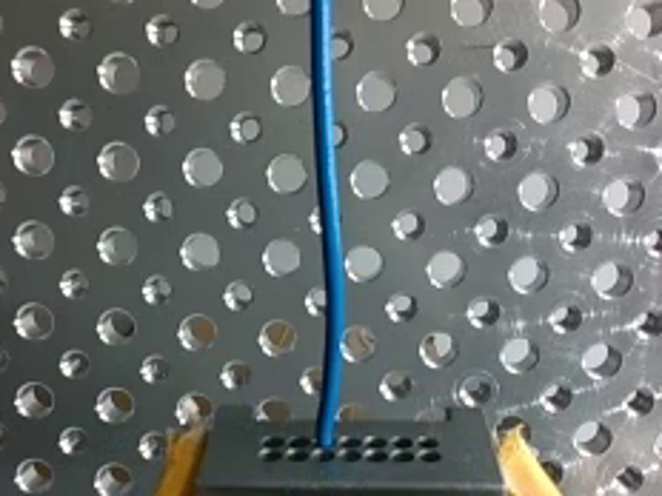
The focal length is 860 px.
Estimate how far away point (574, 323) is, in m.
0.21
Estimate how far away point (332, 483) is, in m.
0.11
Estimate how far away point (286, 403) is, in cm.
21.7
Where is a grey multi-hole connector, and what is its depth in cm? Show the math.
Pixel: (389, 494)
Edge pixels: (198, 480), (500, 480)
Apparent span = 500 - 198 = 302 px
True span ~ 3.9 cm
Distance = focal length * true span / apparent span = 860 * 3.9 / 302 = 11.1 cm
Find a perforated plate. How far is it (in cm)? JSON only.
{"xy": [643, 149], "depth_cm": 20.3}
